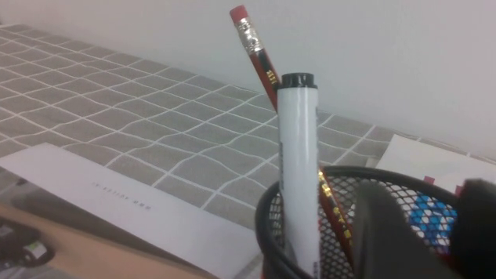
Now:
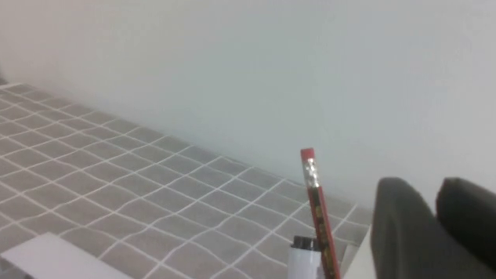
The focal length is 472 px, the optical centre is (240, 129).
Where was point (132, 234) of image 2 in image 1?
[137, 149]
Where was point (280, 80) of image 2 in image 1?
out of view
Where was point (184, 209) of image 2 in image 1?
[192, 129]
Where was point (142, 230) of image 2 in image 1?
[147, 146]
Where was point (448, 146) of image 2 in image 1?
[478, 50]
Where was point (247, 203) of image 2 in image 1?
[258, 124]
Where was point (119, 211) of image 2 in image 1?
[122, 130]
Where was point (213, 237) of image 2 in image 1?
[224, 152]
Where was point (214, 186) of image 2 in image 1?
[223, 110]
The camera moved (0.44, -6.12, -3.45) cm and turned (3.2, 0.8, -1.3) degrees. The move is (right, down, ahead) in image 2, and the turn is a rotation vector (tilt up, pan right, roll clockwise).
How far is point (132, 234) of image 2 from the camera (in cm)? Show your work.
Match in image 1: (137, 149)
Lens distortion: small
With the camera's turn undone = (137, 149) rotated by (-3.2, -0.8, 1.3) degrees = (129, 173)
Parallax in y = 173 - 234 = -61 px
Pixels from centre = 173 - 129 = 44 px
Depth = (focal length * move down - pixels from centre * move ahead) / parallax = (472 * (-6.12) - 44 * (-3.45)) / (-61) = (-2888.64 - (-151.8)) / (-61) = -2736.84 / (-61) = 44.9 cm
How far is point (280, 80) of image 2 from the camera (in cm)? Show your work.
Match in image 1: out of view, so can't triangulate
Depth by eye ~ 57.2 cm
